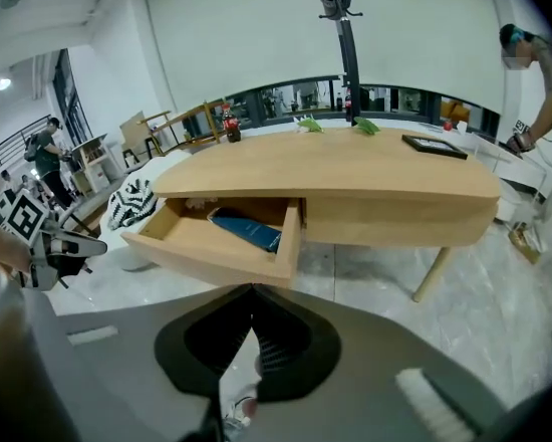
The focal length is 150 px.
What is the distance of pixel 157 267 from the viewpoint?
672mm

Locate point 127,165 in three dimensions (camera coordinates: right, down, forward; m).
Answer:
(-1.522, -0.558, 1.064)

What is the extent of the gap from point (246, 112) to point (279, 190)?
162.9 cm

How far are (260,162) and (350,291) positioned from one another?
52.2 centimetres

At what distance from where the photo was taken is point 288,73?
2.958 feet

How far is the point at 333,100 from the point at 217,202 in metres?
1.954

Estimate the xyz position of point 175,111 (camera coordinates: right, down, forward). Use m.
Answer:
(-1.108, -1.242, 1.219)

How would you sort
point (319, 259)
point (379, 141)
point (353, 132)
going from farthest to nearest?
point (319, 259) → point (353, 132) → point (379, 141)

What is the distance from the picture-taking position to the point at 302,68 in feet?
2.810

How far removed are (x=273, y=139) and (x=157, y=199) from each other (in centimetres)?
72.3

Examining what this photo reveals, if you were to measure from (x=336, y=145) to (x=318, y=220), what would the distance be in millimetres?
226

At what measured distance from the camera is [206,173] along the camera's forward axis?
0.329 metres

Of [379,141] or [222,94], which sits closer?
[379,141]

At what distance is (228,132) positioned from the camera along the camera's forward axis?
54.0 centimetres

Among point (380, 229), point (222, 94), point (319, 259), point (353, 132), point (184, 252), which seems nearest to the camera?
point (184, 252)

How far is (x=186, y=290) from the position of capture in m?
0.600

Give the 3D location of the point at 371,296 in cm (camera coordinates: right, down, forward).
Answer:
(34.1, 26.7, 48.0)

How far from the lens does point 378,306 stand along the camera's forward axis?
454 millimetres

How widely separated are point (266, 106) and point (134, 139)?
5.896 feet

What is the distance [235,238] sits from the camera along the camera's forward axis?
289mm

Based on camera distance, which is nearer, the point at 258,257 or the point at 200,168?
the point at 258,257

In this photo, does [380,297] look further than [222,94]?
No

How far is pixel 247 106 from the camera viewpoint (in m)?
1.201
